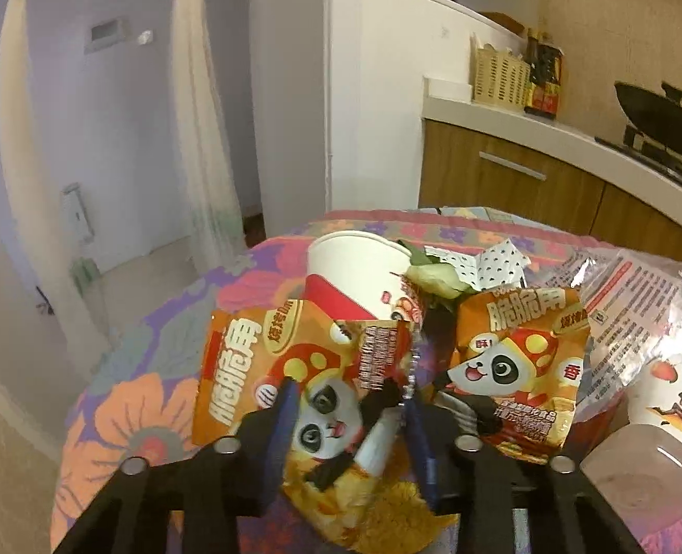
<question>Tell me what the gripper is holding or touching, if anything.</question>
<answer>The gripper appears to be at an orange snack wrapper with a cartoon panda on it, though it isn't clear whether it has a grip on it.</answer>
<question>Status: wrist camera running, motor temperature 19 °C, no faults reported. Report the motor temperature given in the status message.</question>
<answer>The motor temperature is 19 °C.</answer>
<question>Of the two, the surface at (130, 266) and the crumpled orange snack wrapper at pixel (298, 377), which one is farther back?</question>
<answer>the surface at (130, 266)</answer>
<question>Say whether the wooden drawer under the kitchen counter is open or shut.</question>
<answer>The drawer is shut.</answer>
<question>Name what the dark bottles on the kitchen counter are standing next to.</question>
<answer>They are next to a cream-colored plastic basket.</answer>
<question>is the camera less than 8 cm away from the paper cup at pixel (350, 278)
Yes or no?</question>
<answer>no</answer>
